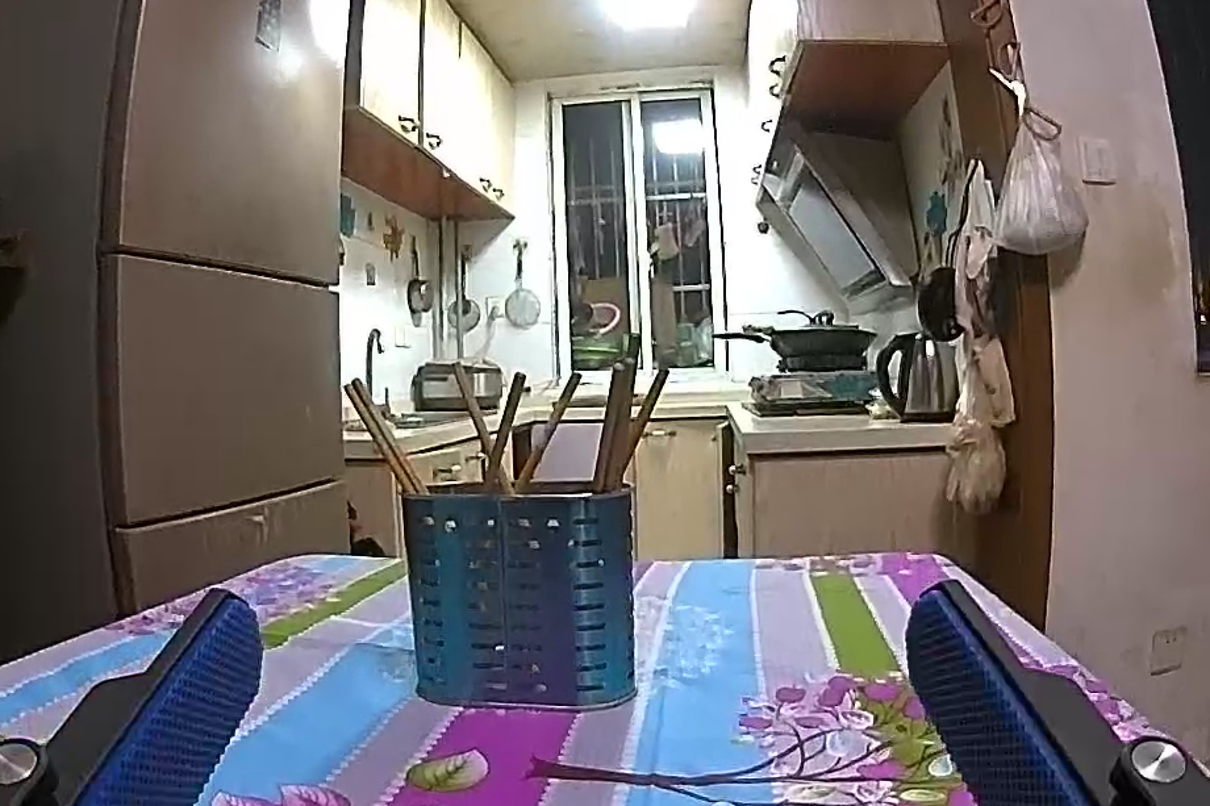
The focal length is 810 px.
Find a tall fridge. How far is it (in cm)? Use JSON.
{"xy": [140, 61], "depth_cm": 90.8}
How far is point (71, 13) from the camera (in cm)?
95.1
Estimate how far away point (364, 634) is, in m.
0.623
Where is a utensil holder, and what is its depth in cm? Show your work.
Position in the image: (520, 588)
Edge pixels: (411, 599), (632, 596)
Size in pixels = sqrt((632 - 411)^2 + (599 - 596)^2) = 221 px
True size ≈ 14.1 cm
Depth = focal length * true size / size in pixels = 810 * 14.1 / 221 = 51.7 cm
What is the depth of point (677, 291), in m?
3.748
